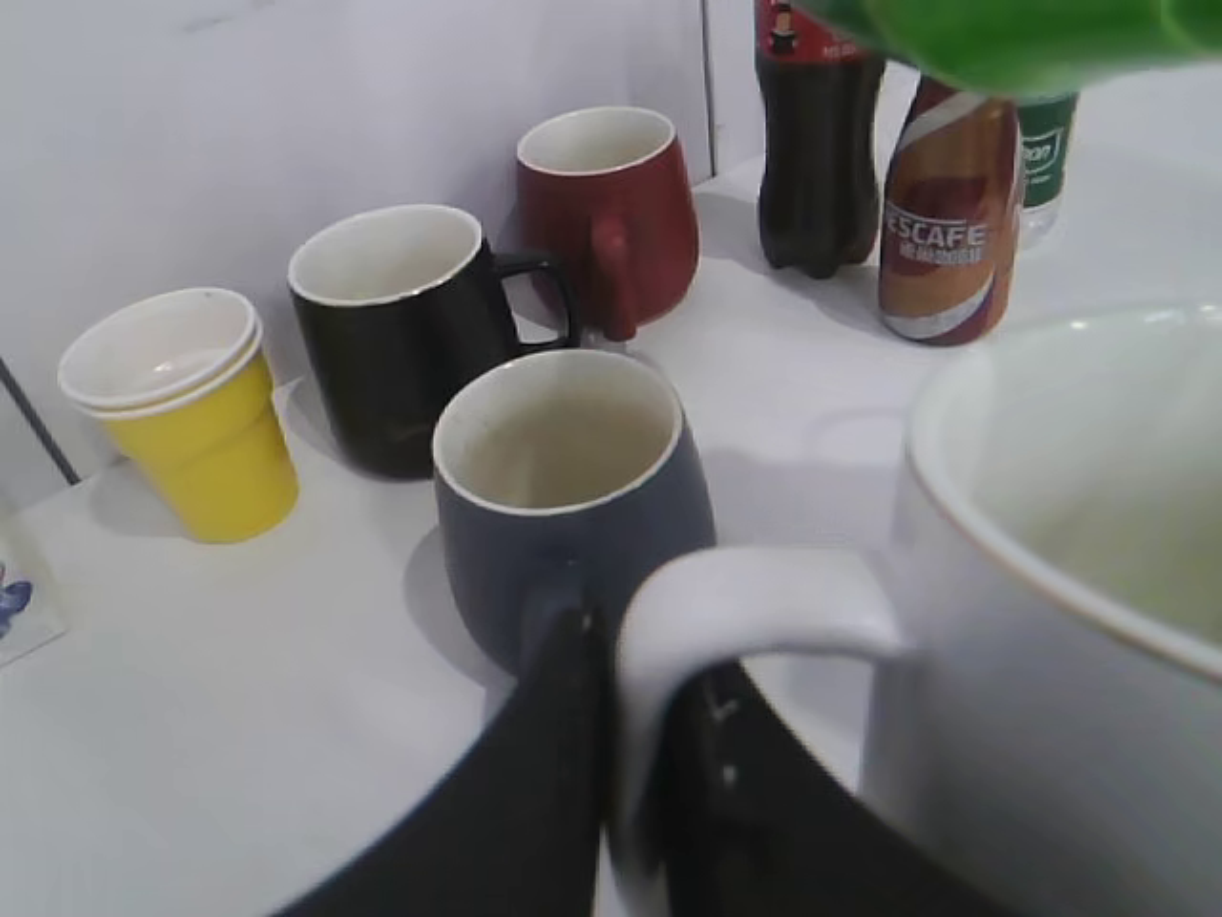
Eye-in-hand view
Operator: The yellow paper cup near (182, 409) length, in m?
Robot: Approximately 0.100 m.
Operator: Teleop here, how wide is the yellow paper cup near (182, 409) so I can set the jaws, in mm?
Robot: Approximately 62 mm.
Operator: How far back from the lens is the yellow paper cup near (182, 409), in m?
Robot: Approximately 0.338 m.
